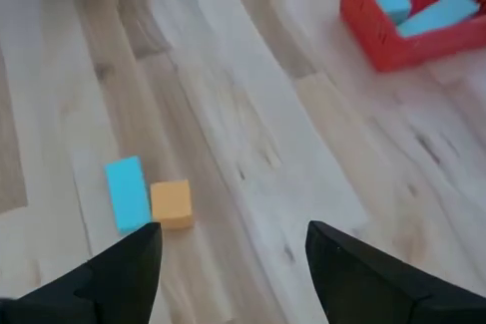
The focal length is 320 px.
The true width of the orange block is three centimetres.
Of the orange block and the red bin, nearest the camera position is the orange block.
